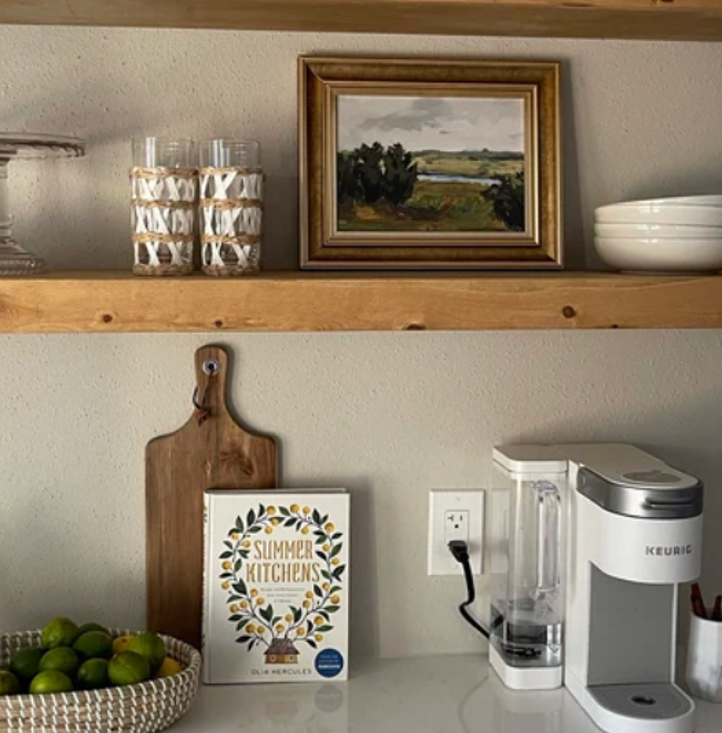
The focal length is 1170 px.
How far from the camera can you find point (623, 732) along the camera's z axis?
1.49 metres

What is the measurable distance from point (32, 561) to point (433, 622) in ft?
1.98

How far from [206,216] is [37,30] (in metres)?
0.38

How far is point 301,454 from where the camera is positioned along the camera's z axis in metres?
1.73

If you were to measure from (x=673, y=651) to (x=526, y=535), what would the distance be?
250 mm

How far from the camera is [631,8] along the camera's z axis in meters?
1.45

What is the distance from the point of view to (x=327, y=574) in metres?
1.68

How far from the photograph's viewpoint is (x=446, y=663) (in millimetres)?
1755

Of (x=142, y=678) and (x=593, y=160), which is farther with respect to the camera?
(x=593, y=160)

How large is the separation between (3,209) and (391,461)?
2.16 feet

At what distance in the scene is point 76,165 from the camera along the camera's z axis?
1633mm

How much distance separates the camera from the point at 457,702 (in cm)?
162

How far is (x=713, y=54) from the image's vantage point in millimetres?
1756

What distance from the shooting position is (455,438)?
1761 mm

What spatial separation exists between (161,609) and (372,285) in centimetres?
60

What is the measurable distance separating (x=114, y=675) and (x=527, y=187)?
880 millimetres

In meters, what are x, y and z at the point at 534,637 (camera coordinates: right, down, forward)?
(0.24, 0.38, 1.67)

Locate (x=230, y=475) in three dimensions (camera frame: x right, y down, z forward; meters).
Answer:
(-0.19, 0.16, 1.70)

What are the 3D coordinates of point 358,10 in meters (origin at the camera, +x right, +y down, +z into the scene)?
(0.00, -0.45, 1.49)
